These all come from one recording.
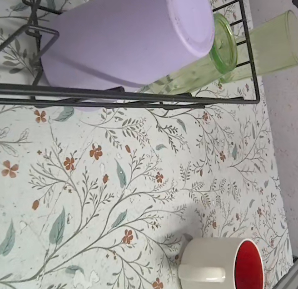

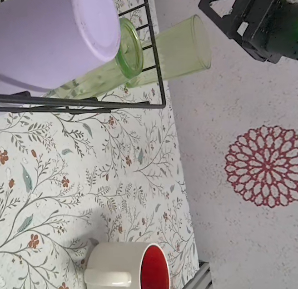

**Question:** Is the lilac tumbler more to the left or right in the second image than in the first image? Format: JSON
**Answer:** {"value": "left"}

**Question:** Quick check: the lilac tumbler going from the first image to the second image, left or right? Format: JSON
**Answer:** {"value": "left"}

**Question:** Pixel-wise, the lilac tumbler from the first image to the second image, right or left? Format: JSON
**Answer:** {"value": "left"}

